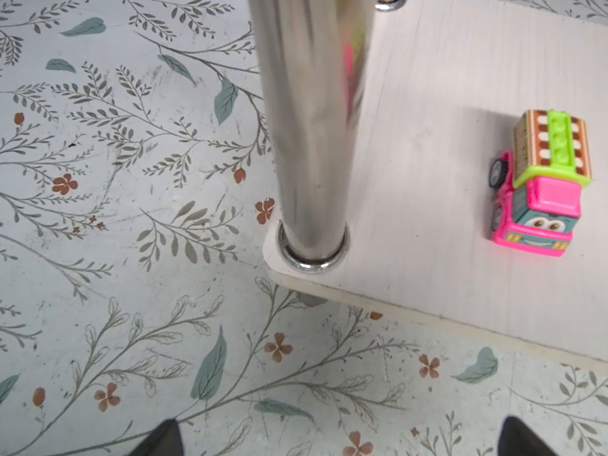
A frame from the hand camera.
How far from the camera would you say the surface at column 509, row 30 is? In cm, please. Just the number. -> 21.1
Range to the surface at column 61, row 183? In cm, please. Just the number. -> 24.8
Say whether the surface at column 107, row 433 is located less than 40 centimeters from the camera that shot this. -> yep
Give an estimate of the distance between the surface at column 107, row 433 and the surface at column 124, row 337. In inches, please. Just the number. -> 1.7
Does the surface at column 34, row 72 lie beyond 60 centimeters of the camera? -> nope
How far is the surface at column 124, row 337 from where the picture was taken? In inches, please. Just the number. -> 8.2
